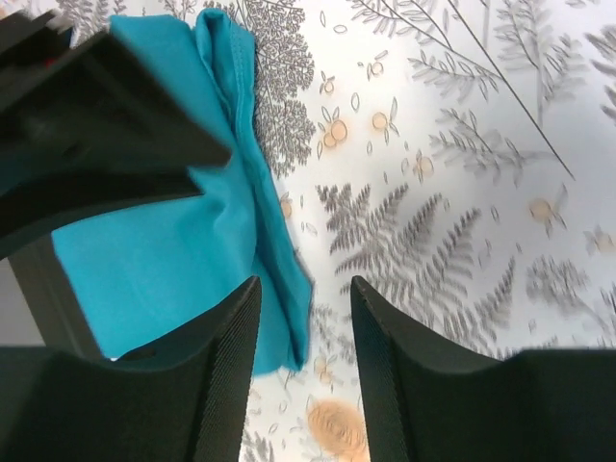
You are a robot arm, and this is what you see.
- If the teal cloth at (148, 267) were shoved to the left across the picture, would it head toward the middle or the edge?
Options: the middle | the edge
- the edge
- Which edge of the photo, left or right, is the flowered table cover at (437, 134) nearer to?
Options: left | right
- right
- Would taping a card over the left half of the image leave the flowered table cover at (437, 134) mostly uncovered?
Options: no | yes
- yes
